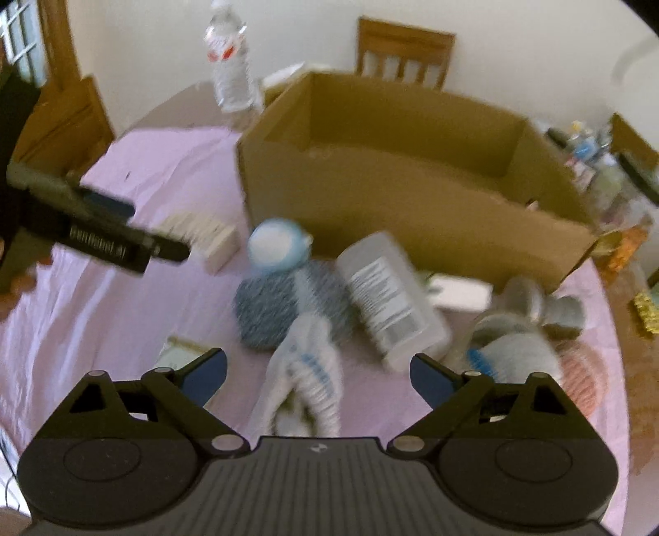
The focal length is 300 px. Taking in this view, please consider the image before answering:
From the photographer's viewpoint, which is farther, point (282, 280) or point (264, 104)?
point (264, 104)

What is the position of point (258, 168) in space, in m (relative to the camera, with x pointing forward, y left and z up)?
(0.204, 0.043, 0.081)

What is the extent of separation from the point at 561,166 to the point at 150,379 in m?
0.353

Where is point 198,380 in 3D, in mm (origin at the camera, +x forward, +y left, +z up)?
(103, 44, -36)

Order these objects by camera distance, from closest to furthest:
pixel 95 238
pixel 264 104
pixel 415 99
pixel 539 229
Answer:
pixel 95 238 < pixel 539 229 < pixel 415 99 < pixel 264 104

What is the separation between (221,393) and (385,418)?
0.369 ft

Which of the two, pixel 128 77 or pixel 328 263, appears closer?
pixel 328 263

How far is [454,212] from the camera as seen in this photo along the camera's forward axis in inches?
7.44

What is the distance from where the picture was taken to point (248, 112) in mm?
469

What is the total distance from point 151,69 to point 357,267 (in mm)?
1749

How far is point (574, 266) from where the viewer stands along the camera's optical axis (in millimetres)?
196

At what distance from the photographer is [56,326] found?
0.687ft

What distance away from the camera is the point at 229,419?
18.4cm

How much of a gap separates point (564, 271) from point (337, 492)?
0.866 ft

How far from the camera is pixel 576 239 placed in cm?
17.2

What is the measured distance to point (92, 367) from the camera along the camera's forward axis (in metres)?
0.194

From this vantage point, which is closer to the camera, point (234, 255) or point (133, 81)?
point (234, 255)

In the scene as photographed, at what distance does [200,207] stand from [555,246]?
338 millimetres

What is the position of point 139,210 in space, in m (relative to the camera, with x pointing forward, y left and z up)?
(0.303, 0.207, 0.084)

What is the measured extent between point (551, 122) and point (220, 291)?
1506 mm

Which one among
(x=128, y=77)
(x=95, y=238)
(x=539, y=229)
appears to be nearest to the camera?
(x=95, y=238)

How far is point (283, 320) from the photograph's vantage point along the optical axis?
0.643 feet

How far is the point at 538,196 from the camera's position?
26.7 centimetres
